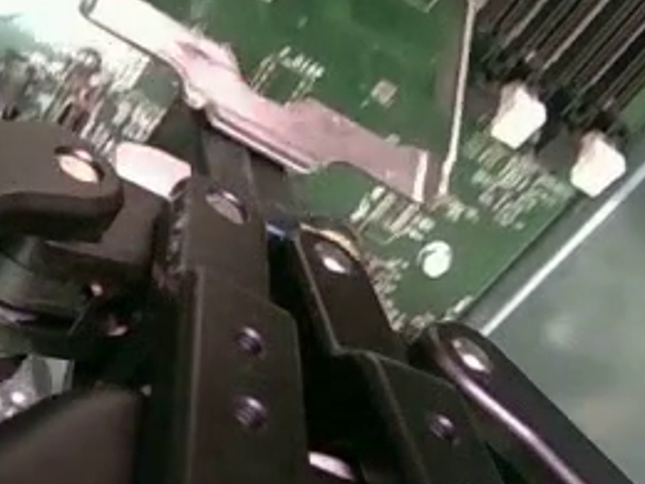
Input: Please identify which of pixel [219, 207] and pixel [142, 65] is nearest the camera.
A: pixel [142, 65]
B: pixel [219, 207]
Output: B
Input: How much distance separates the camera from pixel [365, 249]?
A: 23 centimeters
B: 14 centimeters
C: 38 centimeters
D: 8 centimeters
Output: A
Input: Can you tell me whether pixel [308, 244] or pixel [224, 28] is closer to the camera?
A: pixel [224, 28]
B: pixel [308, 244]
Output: B
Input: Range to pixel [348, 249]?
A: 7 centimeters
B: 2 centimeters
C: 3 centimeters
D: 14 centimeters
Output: D
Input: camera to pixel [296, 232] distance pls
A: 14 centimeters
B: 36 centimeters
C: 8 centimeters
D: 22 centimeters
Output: A
